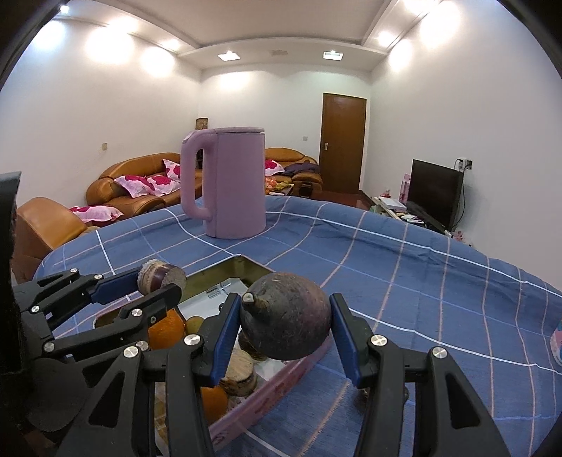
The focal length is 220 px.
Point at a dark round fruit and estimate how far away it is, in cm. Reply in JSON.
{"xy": [285, 313], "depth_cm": 9.1}
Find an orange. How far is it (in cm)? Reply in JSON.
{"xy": [167, 332], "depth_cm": 16.3}
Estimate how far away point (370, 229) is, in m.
0.372
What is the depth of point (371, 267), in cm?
33.1
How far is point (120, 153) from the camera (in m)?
2.094
